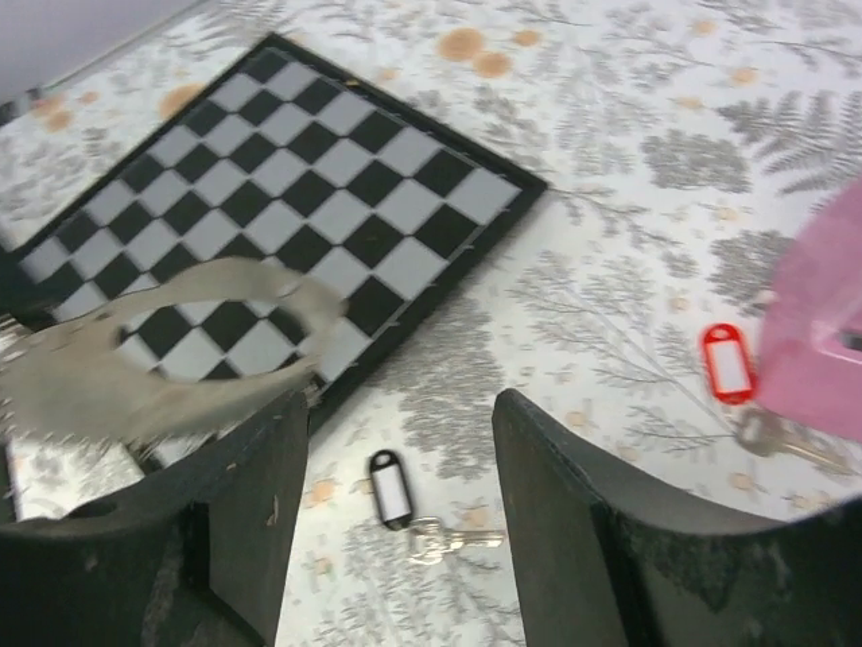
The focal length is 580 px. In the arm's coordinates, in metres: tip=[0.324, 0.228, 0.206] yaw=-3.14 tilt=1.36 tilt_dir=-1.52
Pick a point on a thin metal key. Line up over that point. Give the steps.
Thin metal key: at (434, 539)
Spot straight below the gripper: (484, 525)
Error right in the picture ≈ -0.028 m
Error up in the picture ≈ -0.006 m
Picture right, in the arm's axes = (cos(yaw), sin(yaw)) = (cos(-3.14), sin(-3.14)) = (-1.000, -0.002)
Picture up, in the arm's axes = (-sin(yaw), cos(yaw)) = (0.002, -1.000)
Move = error right × picture right + error up × picture up = -0.028 × (-1.000, -0.002) + (-0.006) × (0.002, -1.000) = (0.028, 0.006) m
New position = tip + move = (0.324, 0.228) + (0.028, 0.006) = (0.352, 0.234) m
Distance to move = √(0.028² + 0.006²) = 0.029 m
Already lined up (within 0.02 m)? 0.029 ≥ 0.02, so no
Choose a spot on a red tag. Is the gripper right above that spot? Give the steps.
Red tag: at (732, 380)
Spot straight below the gripper: (484, 525)
Error right in the picture ≈ 0.143 m
Error up in the picture ≈ 0.072 m
Picture right, in the arm's axes = (cos(yaw), sin(yaw)) = (cos(-3.14), sin(-3.14)) = (-1.000, -0.002)
Picture up, in the arm's axes = (-sin(yaw), cos(yaw)) = (0.002, -1.000)
Move = error right × picture right + error up × picture up = 0.143 × (-1.000, -0.002) + 0.072 × (0.002, -1.000) = (-0.143, -0.072) m
New position = tip + move = (0.324, 0.228) + (-0.143, -0.072) = (0.181, 0.156) m
Distance to move = √((-0.143)² + (-0.072)²) = 0.160 m
Lined up (within 0.02 m)? 0.160 ≥ 0.02, so no
